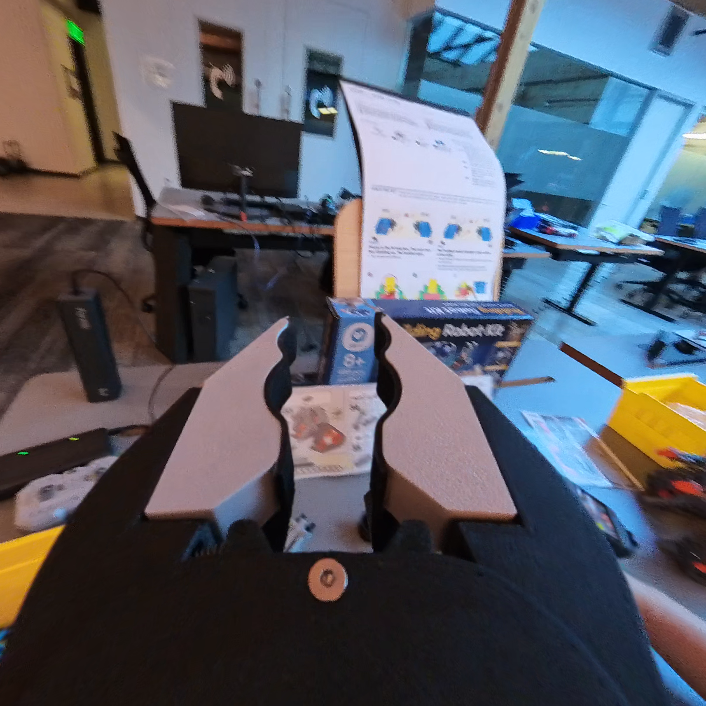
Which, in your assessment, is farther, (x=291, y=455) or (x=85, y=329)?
(x=85, y=329)

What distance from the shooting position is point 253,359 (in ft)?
0.34

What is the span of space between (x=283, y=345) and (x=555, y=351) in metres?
1.03

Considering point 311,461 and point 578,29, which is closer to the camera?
point 311,461

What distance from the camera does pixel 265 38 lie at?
134.31 inches

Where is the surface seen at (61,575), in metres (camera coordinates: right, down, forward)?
(-0.048, 0.036, 0.053)

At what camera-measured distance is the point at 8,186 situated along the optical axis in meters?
4.17

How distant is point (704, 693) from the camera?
1.043 feet

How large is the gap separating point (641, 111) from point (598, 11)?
173.6 cm

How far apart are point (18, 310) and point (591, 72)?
6607 mm

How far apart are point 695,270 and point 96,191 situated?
7.71 meters

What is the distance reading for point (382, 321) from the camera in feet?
0.41

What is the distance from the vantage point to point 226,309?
180.7 centimetres

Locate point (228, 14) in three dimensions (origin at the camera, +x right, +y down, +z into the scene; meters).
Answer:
(-1.255, -3.384, 3.204)

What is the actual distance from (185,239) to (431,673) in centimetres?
173.1

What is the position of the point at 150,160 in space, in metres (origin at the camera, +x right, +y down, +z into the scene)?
(-2.270, -2.153, 3.552)

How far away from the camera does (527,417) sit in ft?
2.24

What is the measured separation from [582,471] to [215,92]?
461.5cm

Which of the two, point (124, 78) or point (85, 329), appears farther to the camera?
point (124, 78)

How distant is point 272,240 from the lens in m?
1.62

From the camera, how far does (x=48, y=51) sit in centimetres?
427.0

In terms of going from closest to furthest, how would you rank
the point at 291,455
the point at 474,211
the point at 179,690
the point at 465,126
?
the point at 179,690 < the point at 291,455 < the point at 474,211 < the point at 465,126

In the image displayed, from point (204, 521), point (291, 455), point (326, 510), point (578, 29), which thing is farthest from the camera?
point (578, 29)
